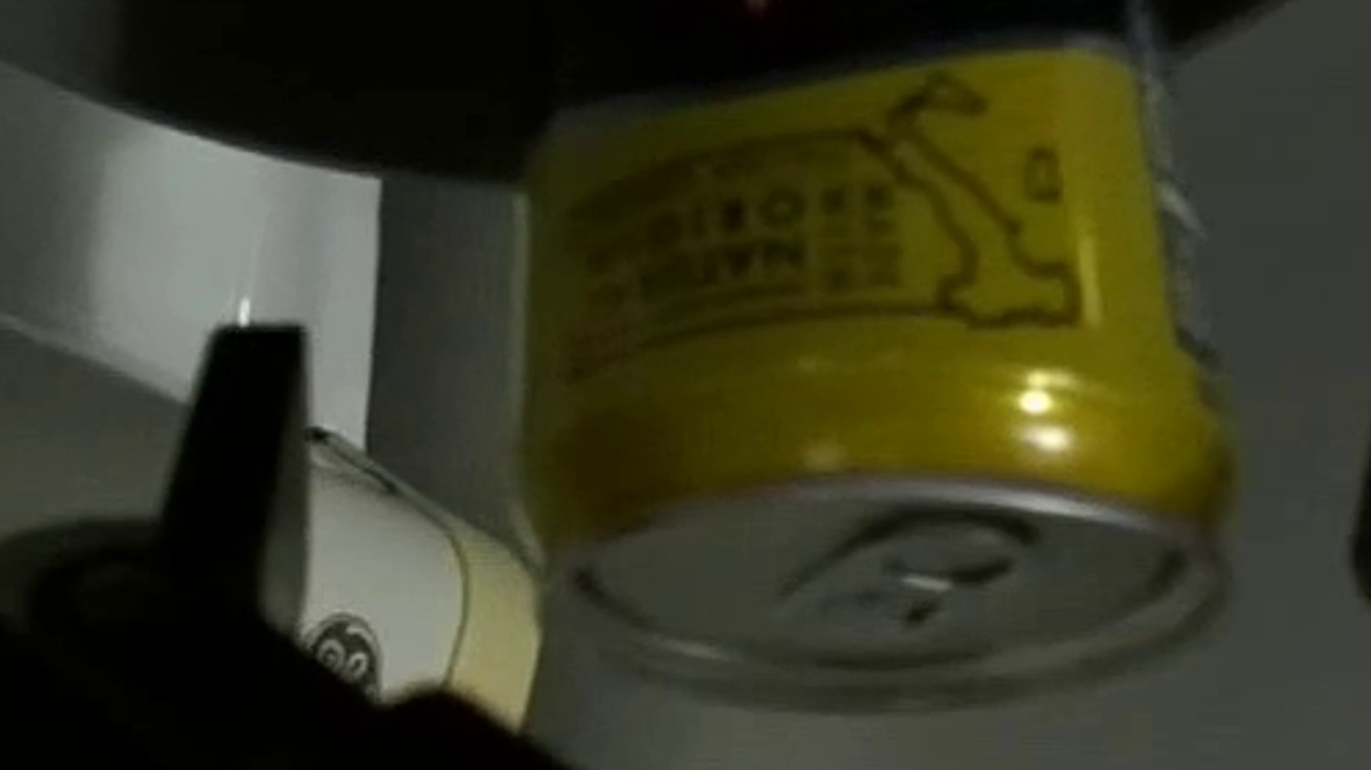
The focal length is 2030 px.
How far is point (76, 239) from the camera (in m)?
0.33
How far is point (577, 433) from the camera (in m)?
0.16
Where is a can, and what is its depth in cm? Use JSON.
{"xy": [879, 441], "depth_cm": 14.3}
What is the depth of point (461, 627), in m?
0.30
